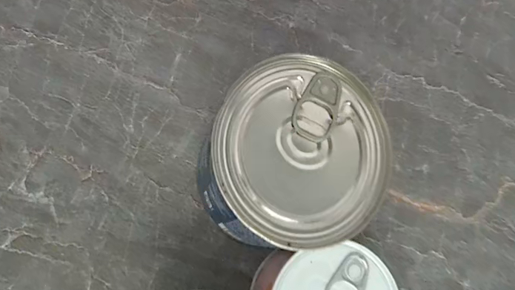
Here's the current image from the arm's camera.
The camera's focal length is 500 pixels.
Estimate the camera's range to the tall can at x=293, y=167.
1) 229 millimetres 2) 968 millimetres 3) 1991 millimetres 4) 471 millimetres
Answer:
1
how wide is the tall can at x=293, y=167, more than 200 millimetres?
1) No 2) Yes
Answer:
1
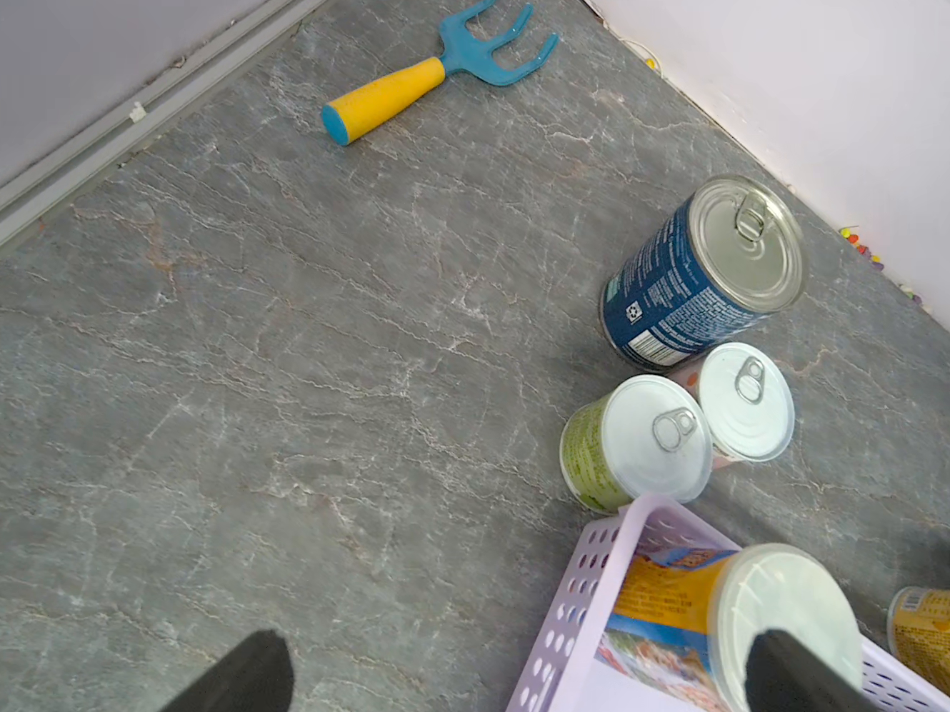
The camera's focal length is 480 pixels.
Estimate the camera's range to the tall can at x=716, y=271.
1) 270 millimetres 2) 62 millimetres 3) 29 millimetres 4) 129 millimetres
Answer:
1
